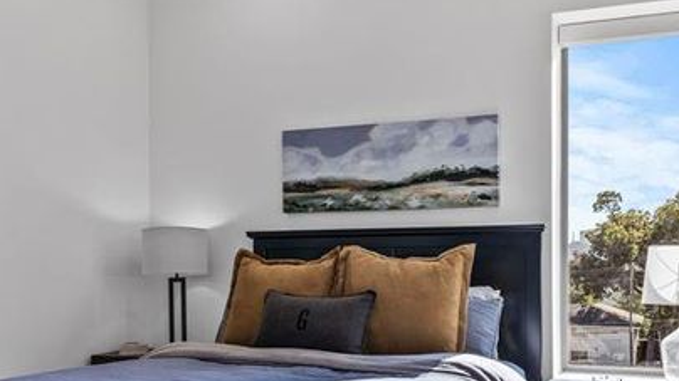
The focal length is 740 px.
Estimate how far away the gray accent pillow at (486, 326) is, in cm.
328.5
